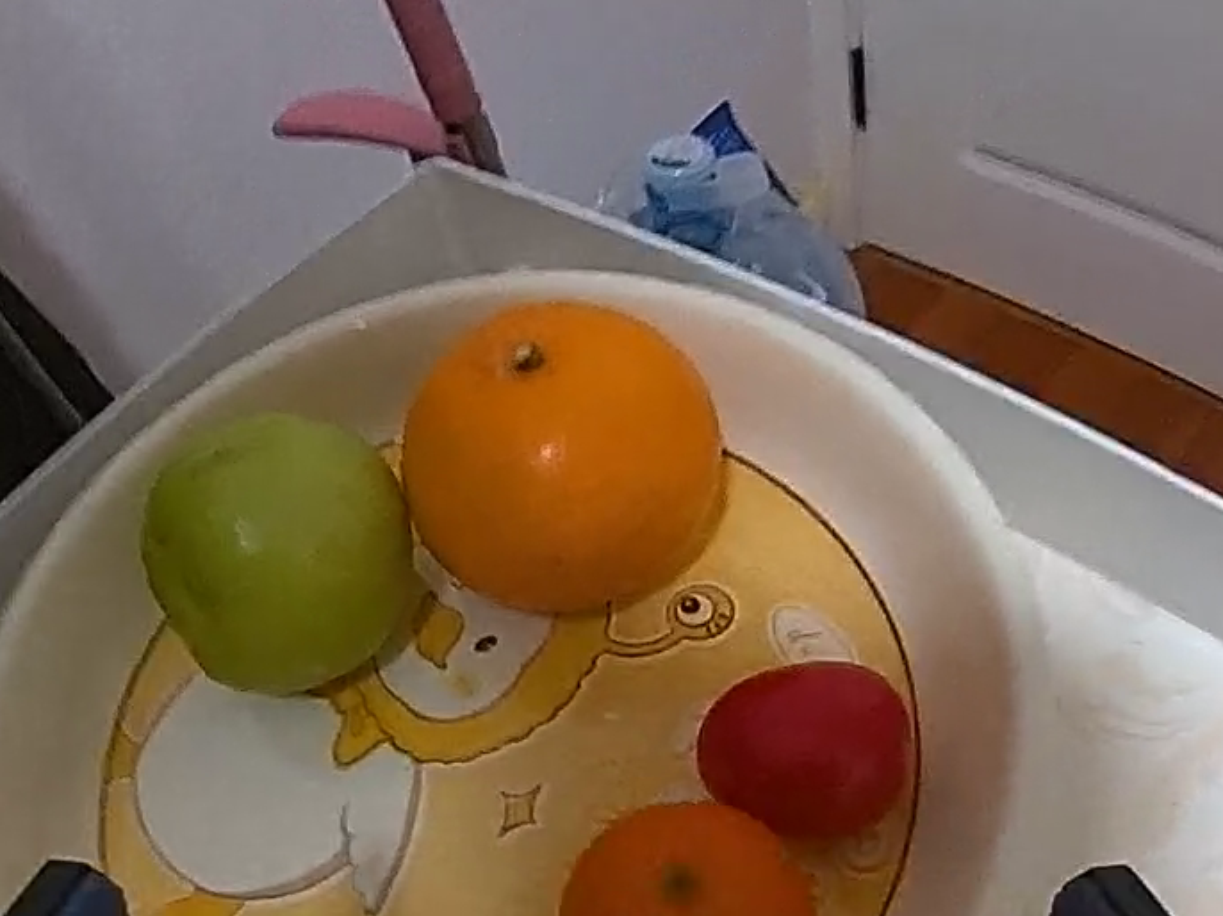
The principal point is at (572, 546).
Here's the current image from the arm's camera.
Using the camera axes x right, y down, z forward, what are the x, y, z coordinates of the cartoon duck in meters?
=> -0.060, 0.045, 0.205
